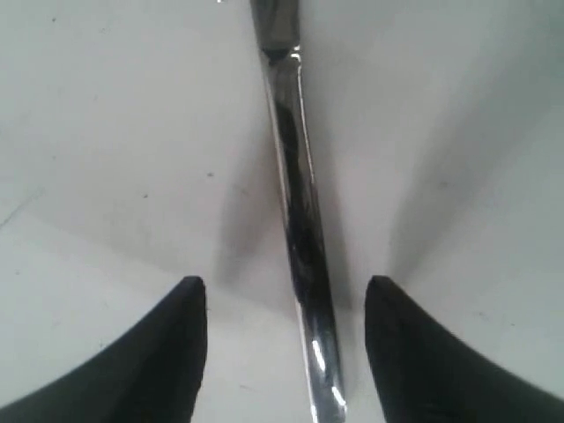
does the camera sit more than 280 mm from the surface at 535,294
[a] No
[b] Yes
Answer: a
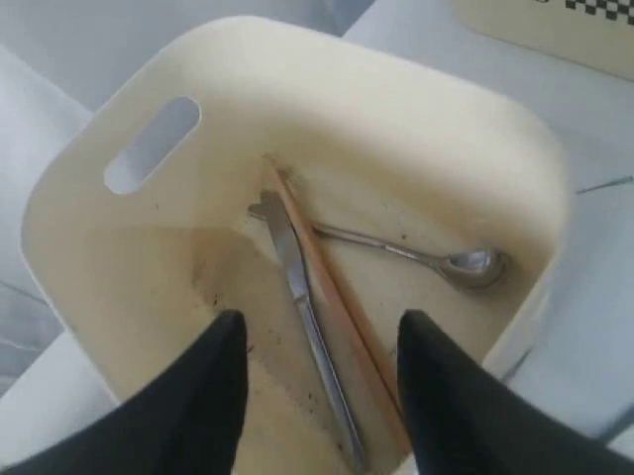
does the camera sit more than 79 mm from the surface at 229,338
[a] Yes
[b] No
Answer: a
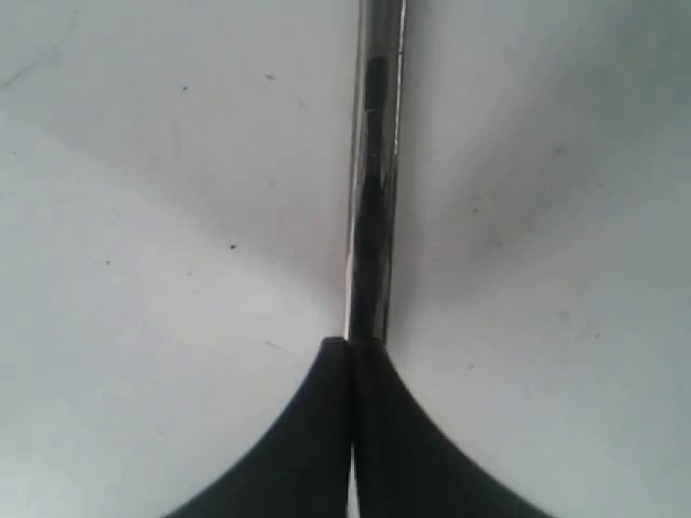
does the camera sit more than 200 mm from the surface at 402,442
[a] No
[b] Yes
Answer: a
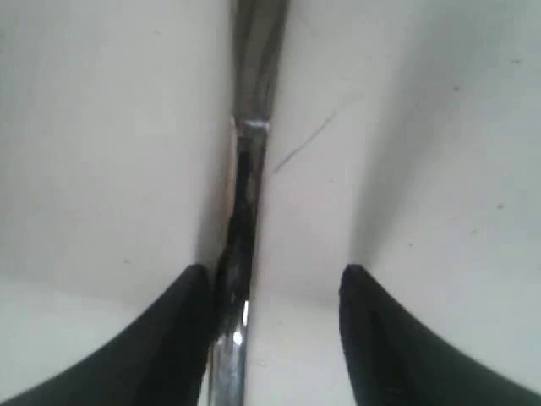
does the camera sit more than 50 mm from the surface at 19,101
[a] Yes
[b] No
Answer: a
